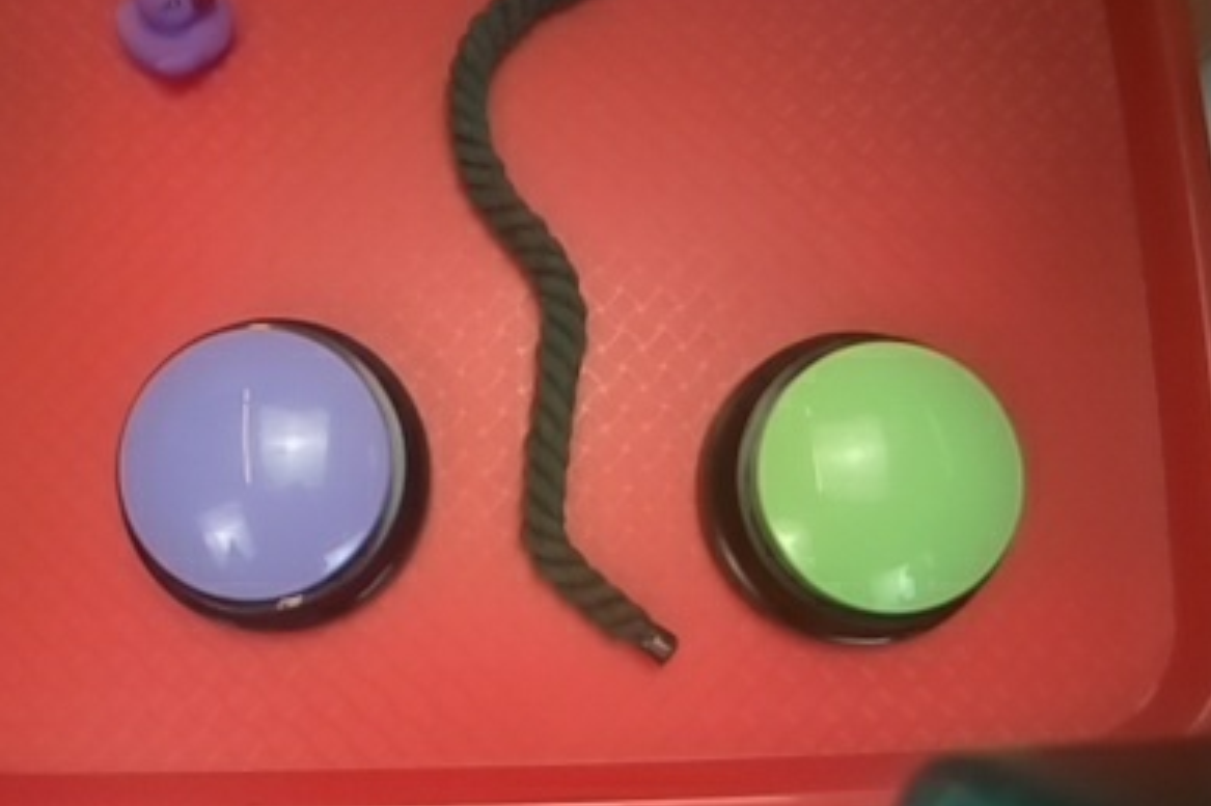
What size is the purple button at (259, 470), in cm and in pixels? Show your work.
True size ≈ 8.1 cm
Opposite edges: (119, 447), (420, 498)
Size in the image = sqrt((420 - 119)^2 + (498 - 447)^2) = 305 px
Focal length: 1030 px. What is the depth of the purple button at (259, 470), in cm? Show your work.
Depth = focal length * true size / size in the image = 1030 * 8.1 / 305 = 27.4 cm
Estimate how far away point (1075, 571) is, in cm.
29.5
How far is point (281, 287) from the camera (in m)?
0.300
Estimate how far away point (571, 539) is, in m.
0.293
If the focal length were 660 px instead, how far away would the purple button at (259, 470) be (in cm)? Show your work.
Depth = focal length * true size / size in the image = 660 * 8.1 / 305 = 17.5 cm
